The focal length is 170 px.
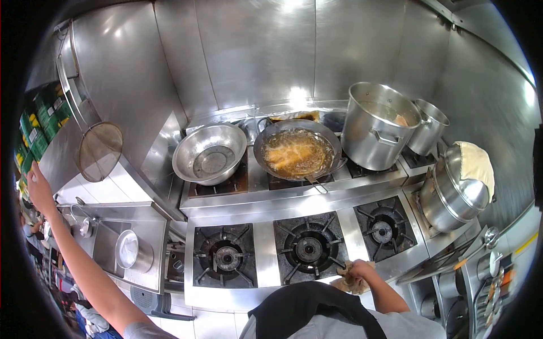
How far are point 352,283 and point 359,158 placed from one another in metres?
0.579

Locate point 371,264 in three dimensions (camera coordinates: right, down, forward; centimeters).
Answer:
(39.3, 42.7, 60.8)

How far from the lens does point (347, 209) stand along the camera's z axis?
2.641ft

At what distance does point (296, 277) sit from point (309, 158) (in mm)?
534

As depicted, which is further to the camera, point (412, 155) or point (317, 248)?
point (412, 155)

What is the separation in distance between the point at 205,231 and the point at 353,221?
72.0 cm

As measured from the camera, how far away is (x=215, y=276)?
62.0 cm

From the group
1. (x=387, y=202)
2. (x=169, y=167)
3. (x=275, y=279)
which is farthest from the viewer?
(x=387, y=202)

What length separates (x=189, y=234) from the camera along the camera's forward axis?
2.412 ft

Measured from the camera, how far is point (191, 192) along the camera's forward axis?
765 millimetres

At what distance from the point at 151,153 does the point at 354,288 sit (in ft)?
3.313

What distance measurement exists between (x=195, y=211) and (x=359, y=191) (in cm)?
98.3

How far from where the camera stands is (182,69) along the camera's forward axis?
791 millimetres

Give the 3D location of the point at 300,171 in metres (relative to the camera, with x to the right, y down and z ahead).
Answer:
(0.079, 0.015, 0.735)

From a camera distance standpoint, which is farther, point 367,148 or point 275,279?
point 367,148

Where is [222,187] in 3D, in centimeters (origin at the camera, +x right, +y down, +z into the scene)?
(-28.3, 9.7, 79.5)

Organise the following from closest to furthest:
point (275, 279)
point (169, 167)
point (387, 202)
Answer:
point (275, 279)
point (169, 167)
point (387, 202)

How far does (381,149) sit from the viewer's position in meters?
0.726

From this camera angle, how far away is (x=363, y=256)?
25.20 inches

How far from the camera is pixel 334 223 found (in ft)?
2.506

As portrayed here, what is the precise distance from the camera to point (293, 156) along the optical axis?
79.1 centimetres

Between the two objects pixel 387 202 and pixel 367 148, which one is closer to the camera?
pixel 367 148

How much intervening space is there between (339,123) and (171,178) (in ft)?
3.278
